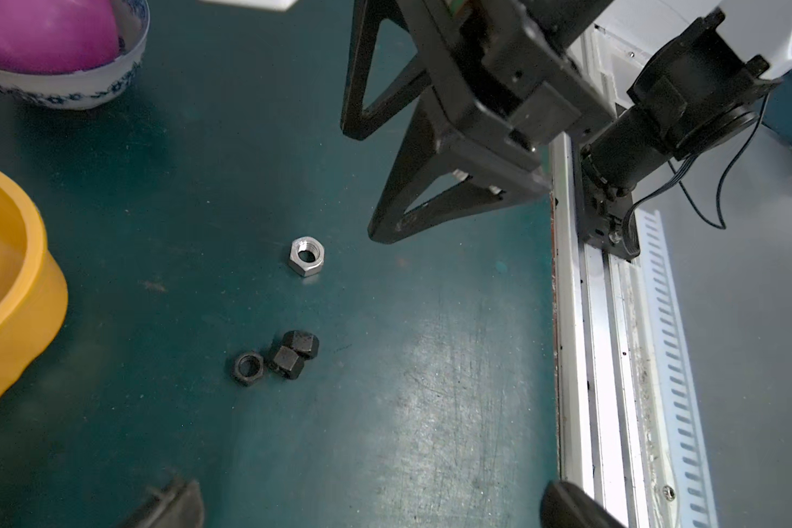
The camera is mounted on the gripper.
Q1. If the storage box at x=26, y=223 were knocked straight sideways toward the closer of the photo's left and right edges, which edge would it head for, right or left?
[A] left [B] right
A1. [A]

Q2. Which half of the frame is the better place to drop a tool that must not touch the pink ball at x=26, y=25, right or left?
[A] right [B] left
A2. [A]

